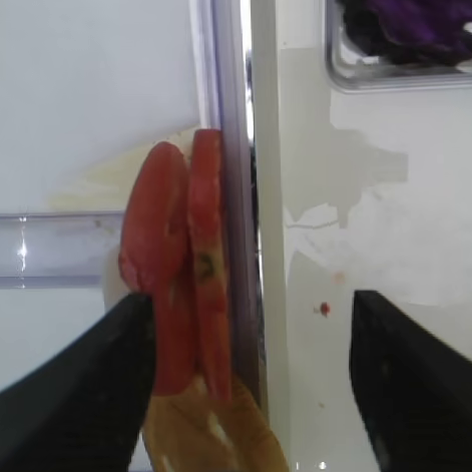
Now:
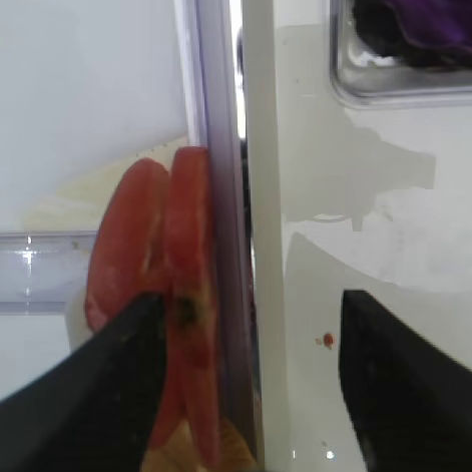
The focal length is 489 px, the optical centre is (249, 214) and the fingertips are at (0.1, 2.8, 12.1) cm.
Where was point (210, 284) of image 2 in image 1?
[223, 249]
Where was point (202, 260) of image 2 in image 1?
[219, 222]
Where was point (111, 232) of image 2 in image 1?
[140, 201]
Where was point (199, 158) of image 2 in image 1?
[216, 137]
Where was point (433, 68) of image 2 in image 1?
[411, 65]
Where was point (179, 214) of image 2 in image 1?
[200, 180]
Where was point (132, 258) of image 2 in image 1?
[157, 222]
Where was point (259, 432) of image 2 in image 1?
[263, 385]
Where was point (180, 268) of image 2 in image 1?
[200, 227]
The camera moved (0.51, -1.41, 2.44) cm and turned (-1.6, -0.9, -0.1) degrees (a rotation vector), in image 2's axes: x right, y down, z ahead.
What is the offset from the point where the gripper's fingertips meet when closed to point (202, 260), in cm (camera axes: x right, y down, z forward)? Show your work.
Match in image 1: (219, 222)
Lens distortion: small
Corrected for the turn = (219, 222) rotated by (1.6, 0.9, 0.1) degrees = (227, 208)
Disparity in y = 208 - 260 = -52 px
Pixels from centre = 208 - 214 = -6 px
Depth = (focal length * move down - pixels from centre * move ahead) / disparity = (489 * (-1.41) - (-6) * 2.44) / (-52) = (-689.49 - (-14.64)) / (-52) = -674.85 / (-52) = 13.0 cm
Right of the camera = (x - centre x) * depth / focal length = (202 - 249) * 13.0 / 489 = -1.2 cm
Down from the camera = (y - centre y) * depth / focal length = (260 - 214) * 13.0 / 489 = 1.2 cm
From the fingertips = (right, down, depth) - fingertips = (-1.2, 1.2, 13.0) - (0.1, 2.8, 12.1) = (-1.3, -1.6, 0.9) cm
Between the fingers? maybe
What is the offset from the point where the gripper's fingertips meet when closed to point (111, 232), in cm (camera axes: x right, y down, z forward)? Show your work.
Match in image 1: (140, 201)
Lens distortion: small
Corrected for the turn = (140, 201) rotated by (1.6, 0.9, 0.1) degrees = (148, 187)
Disparity in y = 187 - 232 = -45 px
Pixels from centre = 187 - 214 = -27 px
Depth = (focal length * move down - pixels from centre * move ahead) / disparity = (489 * (-1.41) - (-27) * 2.44) / (-45) = (-689.49 - (-65.88)) / (-45) = -623.61 / (-45) = 13.9 cm
Right of the camera = (x - centre x) * depth / focal length = (111 - 249) * 13.9 / 489 = -3.9 cm
Down from the camera = (y - centre y) * depth / focal length = (232 - 214) * 13.9 / 489 = 0.5 cm
From the fingertips = (right, down, depth) - fingertips = (-3.9, 0.5, 13.9) - (0.1, 2.8, 12.1) = (-4.0, -2.3, 1.8) cm
Between the fingers? no
